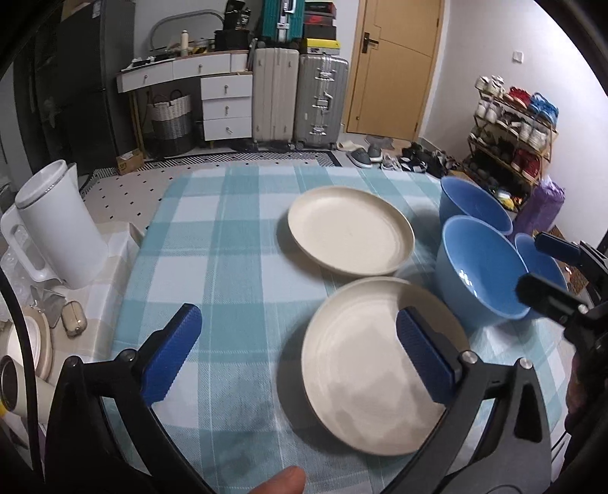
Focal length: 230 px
1. Is the point at (406,404) more in the foreground than the point at (408,151)? Answer yes or no.
yes
2. At what distance from the camera does the point at (320,336) appear? Report lengths in millimeters. Just the number.
222
3. the depth at the point at (199,198)? Report lengths in millimeters. Just the number.
400
4. Seen from the camera, which is farther off, the point at (367,341) or the point at (222,52)?
point at (222,52)
5. Along the viewing direction, how far away is the point at (343,358)? Report lengths in millimeters. Just the number.
213
